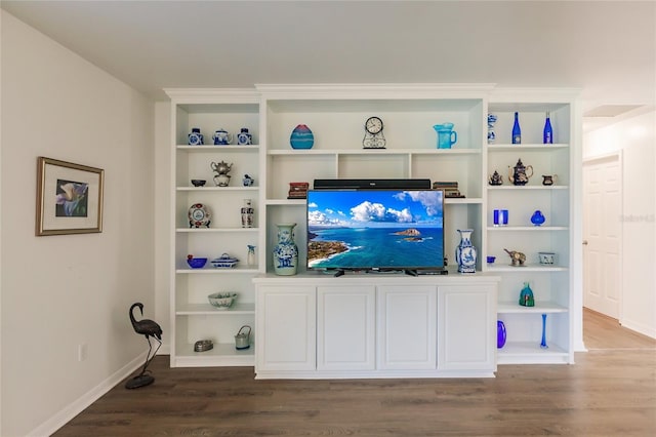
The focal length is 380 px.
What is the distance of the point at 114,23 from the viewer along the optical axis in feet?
6.98

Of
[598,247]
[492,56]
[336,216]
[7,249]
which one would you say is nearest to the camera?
[7,249]

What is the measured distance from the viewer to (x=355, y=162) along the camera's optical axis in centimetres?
353

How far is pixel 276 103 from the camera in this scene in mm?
3318

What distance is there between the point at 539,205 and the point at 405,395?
220 cm

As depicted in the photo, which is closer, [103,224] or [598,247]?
[103,224]

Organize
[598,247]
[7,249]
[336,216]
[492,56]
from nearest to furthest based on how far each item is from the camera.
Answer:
[7,249] < [492,56] < [336,216] < [598,247]

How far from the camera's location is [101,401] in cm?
269

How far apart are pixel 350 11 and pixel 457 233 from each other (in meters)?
2.23

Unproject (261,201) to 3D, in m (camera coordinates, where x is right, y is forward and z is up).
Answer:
(-0.57, 3.23, 0.14)

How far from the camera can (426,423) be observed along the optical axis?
7.84 ft

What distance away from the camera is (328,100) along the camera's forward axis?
3201mm

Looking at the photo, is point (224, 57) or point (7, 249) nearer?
point (7, 249)

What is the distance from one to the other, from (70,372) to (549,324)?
393 centimetres

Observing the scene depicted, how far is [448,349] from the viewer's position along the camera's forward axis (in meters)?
3.03

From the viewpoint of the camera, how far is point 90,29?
2.21 meters

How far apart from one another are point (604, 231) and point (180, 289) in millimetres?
5160

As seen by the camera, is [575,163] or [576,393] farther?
[575,163]

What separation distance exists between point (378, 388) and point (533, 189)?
2.26 metres

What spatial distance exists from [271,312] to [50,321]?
56.8 inches

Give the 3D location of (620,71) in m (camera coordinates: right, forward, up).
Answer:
(2.21, 2.86, 1.11)

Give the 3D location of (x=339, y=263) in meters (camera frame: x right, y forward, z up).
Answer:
(0.10, 3.09, -0.36)

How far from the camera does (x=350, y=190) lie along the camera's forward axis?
3.07 meters
